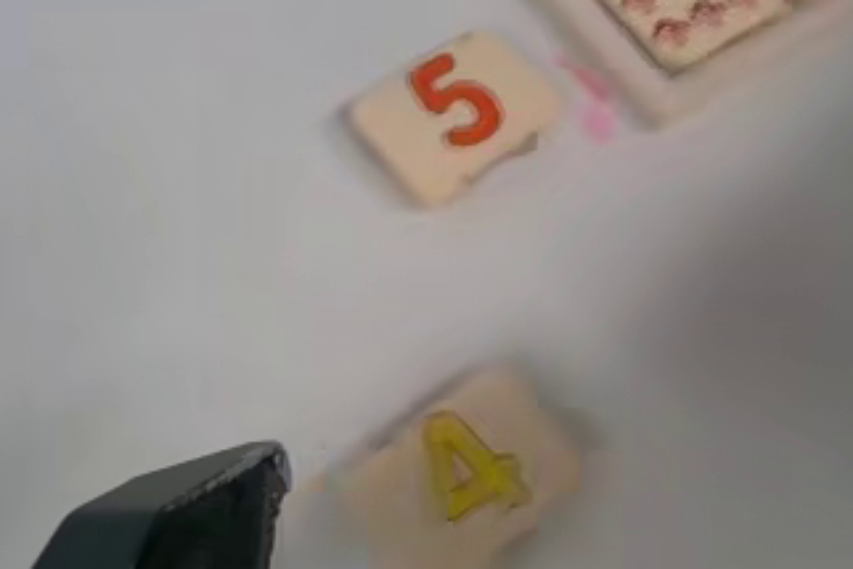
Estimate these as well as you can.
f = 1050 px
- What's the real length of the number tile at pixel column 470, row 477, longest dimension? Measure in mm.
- 39 millimetres
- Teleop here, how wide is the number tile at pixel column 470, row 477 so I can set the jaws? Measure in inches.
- 1.1 inches
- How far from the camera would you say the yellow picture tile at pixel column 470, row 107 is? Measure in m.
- 0.205 metres
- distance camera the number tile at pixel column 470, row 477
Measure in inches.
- 7.0 inches
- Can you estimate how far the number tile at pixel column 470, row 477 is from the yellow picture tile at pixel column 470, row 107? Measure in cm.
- 7.5 centimetres
